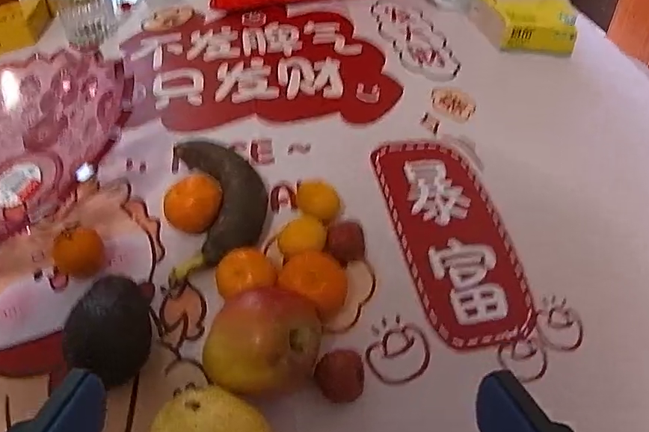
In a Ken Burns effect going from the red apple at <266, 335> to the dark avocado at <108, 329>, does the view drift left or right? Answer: left
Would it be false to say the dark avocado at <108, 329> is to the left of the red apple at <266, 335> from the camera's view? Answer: no
